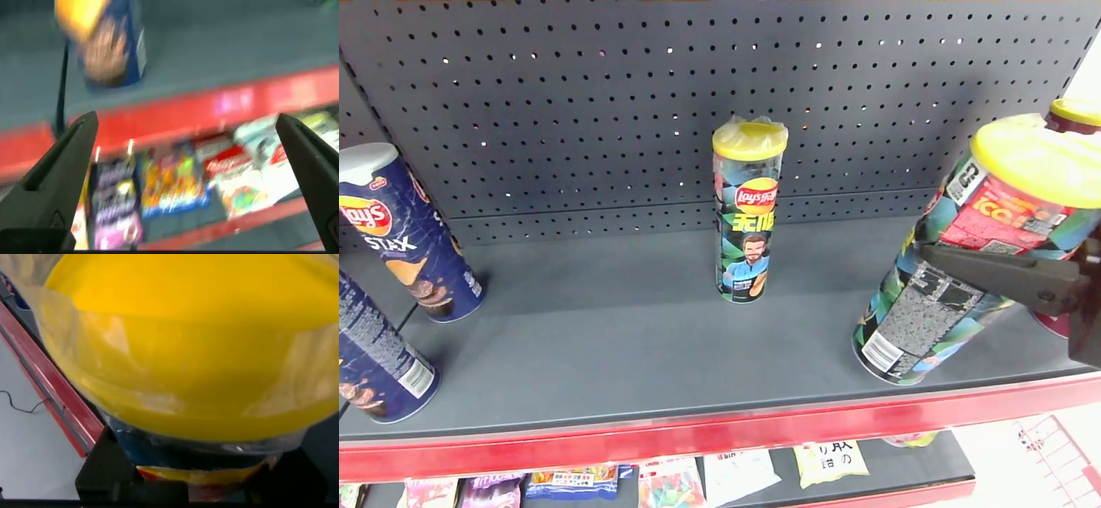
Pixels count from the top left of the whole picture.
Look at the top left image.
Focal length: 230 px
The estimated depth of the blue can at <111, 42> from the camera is 19 cm.
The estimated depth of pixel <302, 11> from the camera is 34 cm.
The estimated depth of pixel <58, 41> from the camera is 31 cm.
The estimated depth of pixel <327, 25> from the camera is 31 cm.
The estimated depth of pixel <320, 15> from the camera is 33 cm.
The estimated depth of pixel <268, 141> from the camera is 63 cm.
